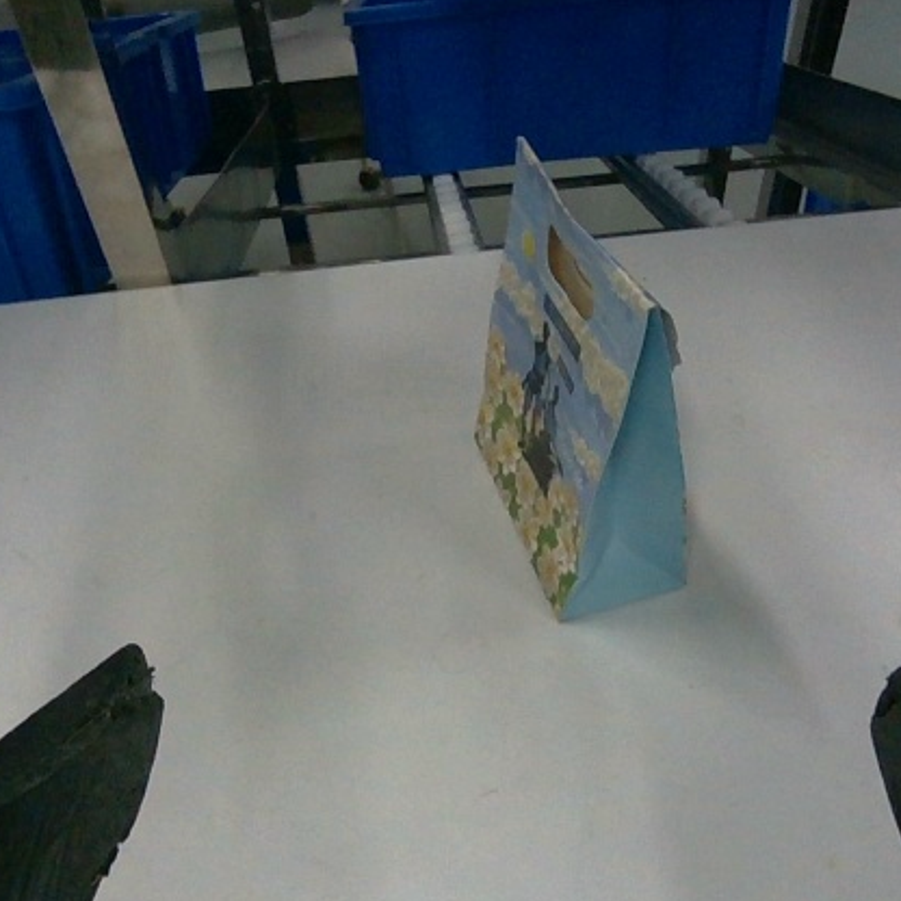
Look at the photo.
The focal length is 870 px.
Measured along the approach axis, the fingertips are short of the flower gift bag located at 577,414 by 21.1 centimeters.
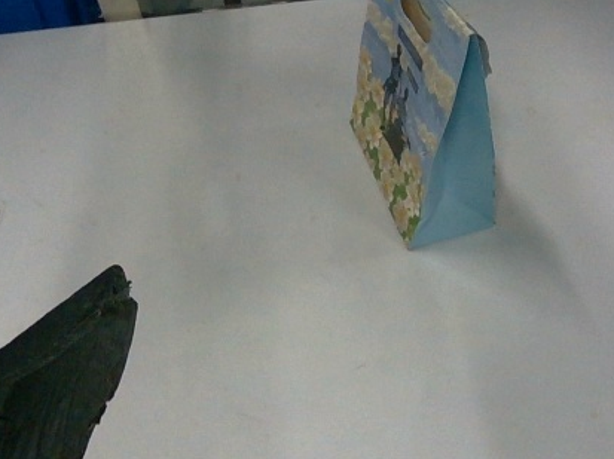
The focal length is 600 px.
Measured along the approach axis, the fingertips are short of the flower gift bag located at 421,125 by 20.6 centimeters.
